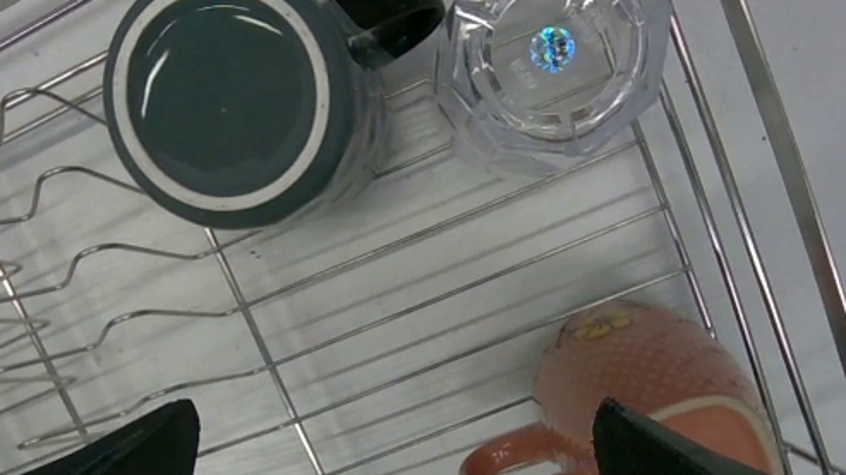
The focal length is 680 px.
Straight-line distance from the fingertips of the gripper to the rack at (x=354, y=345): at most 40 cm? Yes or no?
Yes.
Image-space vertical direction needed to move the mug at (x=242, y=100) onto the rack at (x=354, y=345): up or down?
down
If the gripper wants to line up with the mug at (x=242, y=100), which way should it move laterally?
left
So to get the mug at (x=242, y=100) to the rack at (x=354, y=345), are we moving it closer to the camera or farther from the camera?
farther
